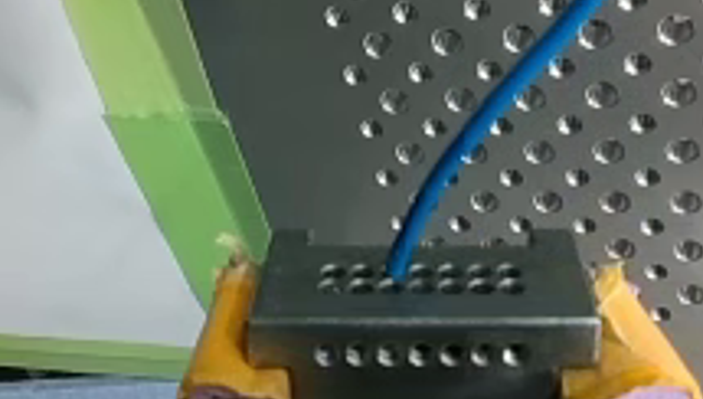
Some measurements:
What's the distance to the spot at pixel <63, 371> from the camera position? About 46.9 cm from the camera.
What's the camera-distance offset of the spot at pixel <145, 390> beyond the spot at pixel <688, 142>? Something like 17.8 cm.
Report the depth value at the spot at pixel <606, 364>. Looks like 11.5 cm.
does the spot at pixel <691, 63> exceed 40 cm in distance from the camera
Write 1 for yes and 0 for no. 0
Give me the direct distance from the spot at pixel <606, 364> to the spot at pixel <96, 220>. Looks like 29.3 cm.
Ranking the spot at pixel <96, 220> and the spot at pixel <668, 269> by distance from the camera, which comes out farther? The spot at pixel <96, 220> is further away.
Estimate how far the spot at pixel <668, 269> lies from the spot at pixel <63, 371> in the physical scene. Estimated: 28.8 cm.
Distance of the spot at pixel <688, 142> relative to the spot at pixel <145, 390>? Just about 28.0 cm.
